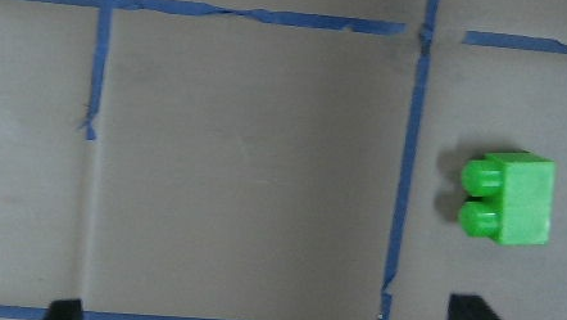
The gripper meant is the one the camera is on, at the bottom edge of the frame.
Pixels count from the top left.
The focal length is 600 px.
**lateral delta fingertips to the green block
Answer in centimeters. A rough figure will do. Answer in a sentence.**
The left/right displacement of the green block relative to the tool tip is 20 cm to the right.

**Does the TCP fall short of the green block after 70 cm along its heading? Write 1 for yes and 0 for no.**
0

